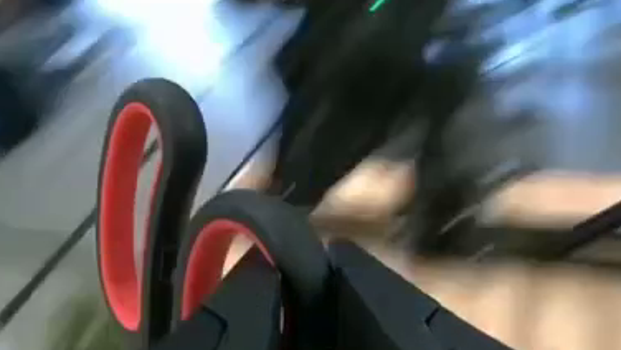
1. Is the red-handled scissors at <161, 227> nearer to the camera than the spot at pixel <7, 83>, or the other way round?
the red-handled scissors at <161, 227>
